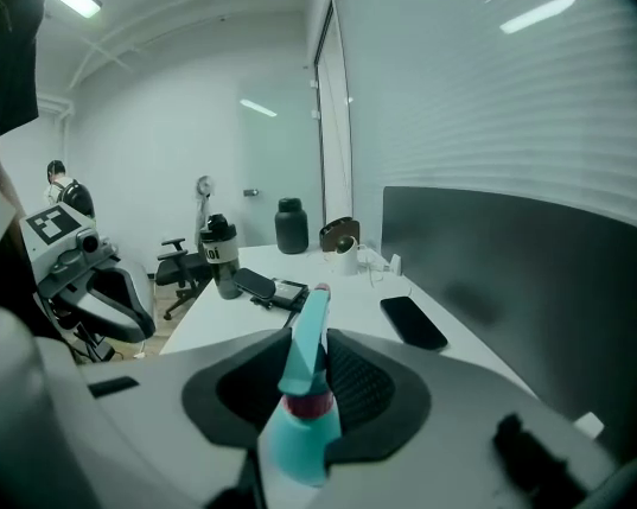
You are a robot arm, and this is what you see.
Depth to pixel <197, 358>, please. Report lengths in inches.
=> 2.4 in
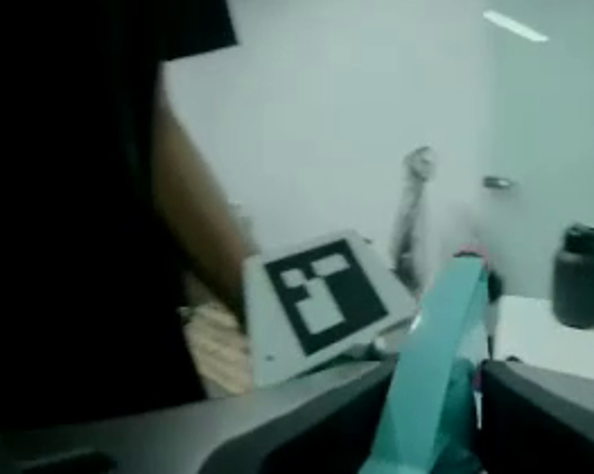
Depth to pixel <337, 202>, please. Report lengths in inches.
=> 102.4 in
